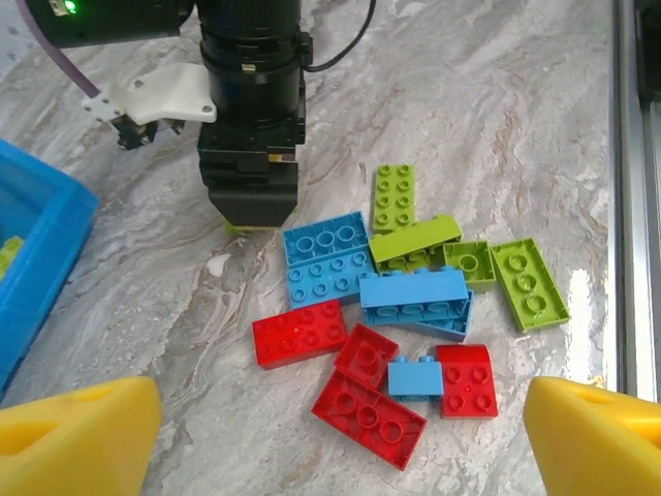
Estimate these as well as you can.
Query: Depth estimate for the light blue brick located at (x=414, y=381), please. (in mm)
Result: Around 241 millimeters.
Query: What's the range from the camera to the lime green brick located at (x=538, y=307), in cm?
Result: Around 27.4 centimeters.
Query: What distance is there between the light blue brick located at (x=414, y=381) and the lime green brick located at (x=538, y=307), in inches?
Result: Around 4.1 inches.
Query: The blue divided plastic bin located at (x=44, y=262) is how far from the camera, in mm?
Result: Around 313 millimeters.
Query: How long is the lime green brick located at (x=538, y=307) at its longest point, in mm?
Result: Around 65 millimeters.
